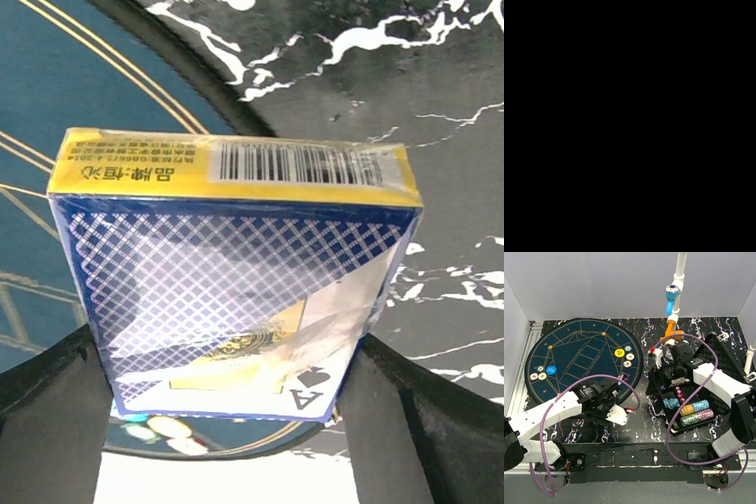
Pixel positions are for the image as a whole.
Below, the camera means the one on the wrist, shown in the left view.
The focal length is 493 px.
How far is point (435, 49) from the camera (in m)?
0.169
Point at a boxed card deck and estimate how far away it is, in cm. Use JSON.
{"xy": [233, 285], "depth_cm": 9.9}
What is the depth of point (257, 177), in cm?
8.6
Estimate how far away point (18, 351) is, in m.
0.439
